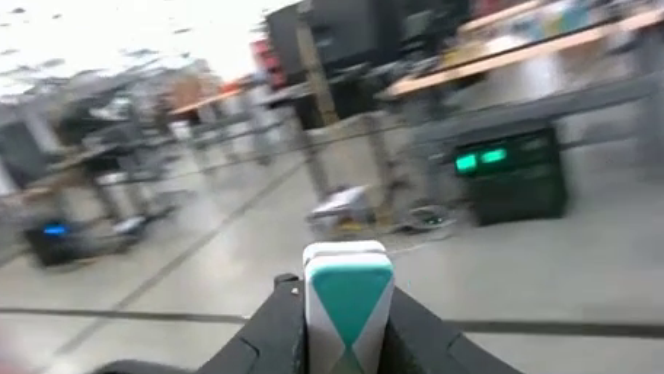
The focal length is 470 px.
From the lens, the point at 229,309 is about 277.4 cm away.
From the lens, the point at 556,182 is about 261.6 cm away.
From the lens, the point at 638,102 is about 276.2 cm away.
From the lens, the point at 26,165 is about 456.4 cm away.
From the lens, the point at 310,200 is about 426.5 cm away.
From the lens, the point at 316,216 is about 356.2 cm away.
